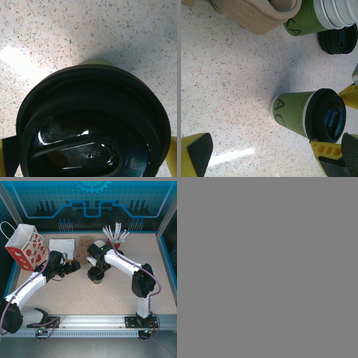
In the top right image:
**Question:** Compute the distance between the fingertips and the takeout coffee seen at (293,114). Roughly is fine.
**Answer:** 13 centimeters

